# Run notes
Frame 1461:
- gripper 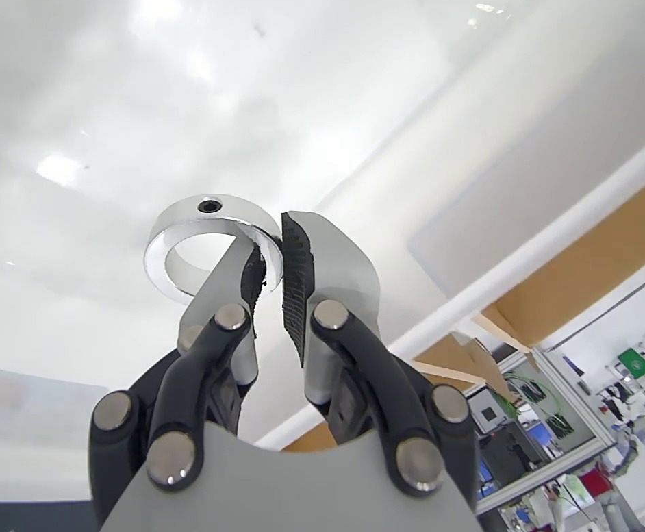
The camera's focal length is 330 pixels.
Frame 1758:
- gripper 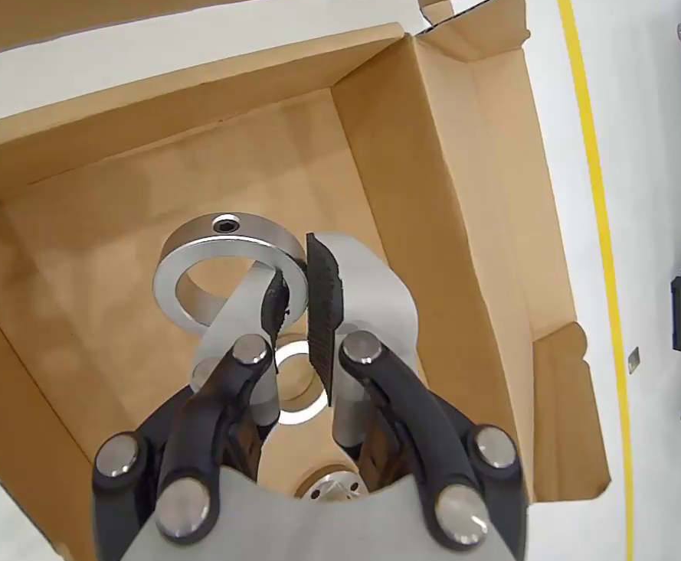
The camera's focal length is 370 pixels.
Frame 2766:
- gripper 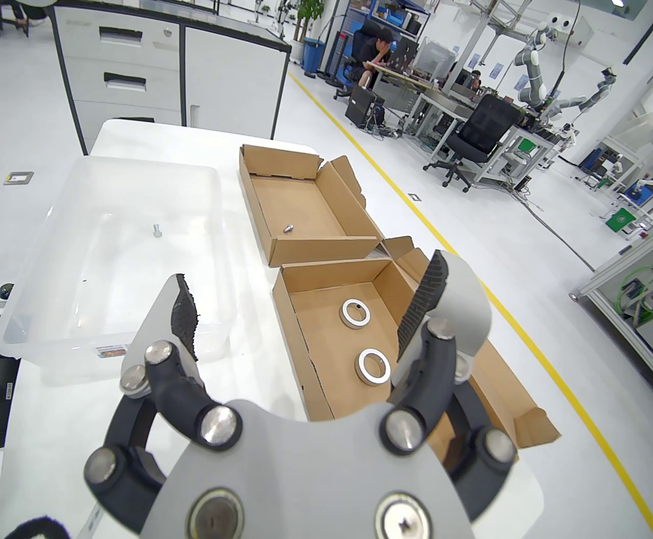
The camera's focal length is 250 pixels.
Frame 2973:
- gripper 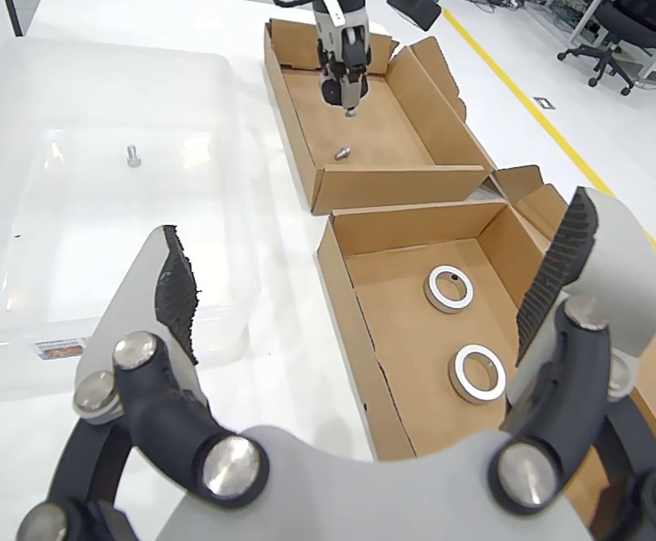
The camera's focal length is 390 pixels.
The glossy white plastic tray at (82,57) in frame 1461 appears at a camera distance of 105 mm.
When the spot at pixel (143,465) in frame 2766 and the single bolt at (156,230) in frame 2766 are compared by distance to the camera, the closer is the spot at pixel (143,465) in frame 2766.
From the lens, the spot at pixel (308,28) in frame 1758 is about 205 mm away.
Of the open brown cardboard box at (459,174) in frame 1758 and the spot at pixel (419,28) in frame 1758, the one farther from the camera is the spot at pixel (419,28) in frame 1758.
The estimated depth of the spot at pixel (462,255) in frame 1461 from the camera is 226 mm.
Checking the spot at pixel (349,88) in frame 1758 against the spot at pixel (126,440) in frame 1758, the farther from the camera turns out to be the spot at pixel (349,88) in frame 1758.
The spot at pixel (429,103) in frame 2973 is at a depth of 548 mm.
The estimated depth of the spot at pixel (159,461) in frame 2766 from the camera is 229 mm.
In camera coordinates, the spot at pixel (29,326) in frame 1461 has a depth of 182 mm.
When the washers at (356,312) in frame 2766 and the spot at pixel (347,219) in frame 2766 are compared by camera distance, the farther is the spot at pixel (347,219) in frame 2766.
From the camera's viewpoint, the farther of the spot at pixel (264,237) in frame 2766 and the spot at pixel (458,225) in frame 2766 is the spot at pixel (458,225) in frame 2766.
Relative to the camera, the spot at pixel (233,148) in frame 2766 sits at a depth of 679 mm.
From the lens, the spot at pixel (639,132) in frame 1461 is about 177 mm away.
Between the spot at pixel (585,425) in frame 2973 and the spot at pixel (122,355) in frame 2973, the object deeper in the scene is the spot at pixel (122,355) in frame 2973.
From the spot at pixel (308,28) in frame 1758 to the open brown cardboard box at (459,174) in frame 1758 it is 124 mm.
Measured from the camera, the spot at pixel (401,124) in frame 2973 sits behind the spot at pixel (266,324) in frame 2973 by 210 mm.
